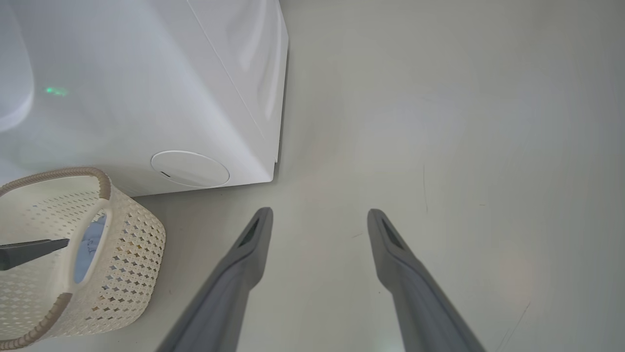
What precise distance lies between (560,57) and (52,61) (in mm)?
695

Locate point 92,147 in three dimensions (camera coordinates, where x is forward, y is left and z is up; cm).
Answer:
(30.0, 28.3, 3.7)

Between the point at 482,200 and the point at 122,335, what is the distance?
54.3cm

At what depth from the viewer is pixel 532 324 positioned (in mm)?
241

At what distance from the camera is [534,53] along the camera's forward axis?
1.355ft

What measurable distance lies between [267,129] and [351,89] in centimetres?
20.1

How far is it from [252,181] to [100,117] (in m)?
0.20

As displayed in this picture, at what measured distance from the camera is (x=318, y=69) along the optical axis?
0.52 meters

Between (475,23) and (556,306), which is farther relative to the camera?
(475,23)

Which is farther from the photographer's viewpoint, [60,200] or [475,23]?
[475,23]

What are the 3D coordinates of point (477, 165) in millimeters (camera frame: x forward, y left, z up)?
(339, -235, 15)

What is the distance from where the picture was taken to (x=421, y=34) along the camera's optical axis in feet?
1.65

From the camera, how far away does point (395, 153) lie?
378mm

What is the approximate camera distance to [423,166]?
35.7 cm

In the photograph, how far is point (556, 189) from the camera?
0.30 meters

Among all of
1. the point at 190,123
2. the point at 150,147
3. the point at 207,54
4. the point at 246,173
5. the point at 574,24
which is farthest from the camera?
the point at 574,24

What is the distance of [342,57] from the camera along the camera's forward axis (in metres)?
0.52
